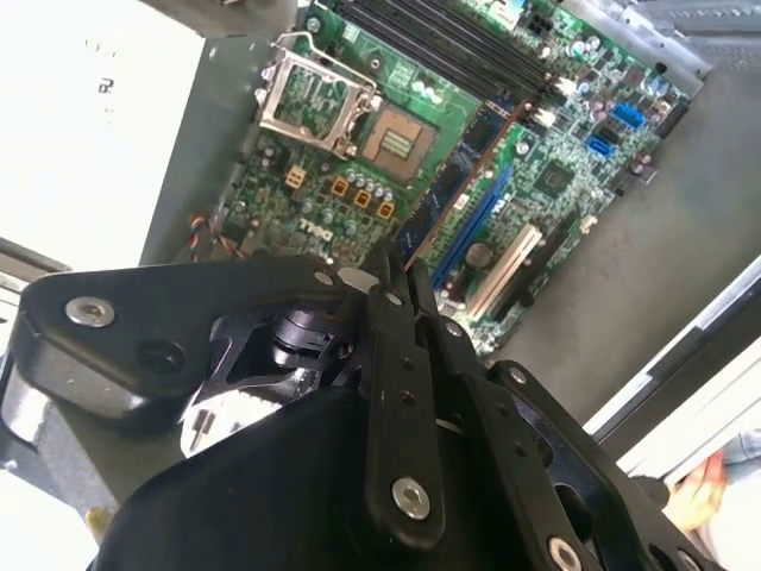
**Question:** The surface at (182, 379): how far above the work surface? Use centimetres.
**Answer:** 12.6 cm

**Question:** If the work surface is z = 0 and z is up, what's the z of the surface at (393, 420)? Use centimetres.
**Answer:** 12.3 cm

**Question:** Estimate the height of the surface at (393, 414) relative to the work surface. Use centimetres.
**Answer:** 12.1 cm

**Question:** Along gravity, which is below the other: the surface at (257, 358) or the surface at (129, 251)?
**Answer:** the surface at (129, 251)

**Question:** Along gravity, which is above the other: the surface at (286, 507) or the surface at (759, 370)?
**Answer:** the surface at (286, 507)

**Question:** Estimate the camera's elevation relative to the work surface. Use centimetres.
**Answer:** 18.0 cm

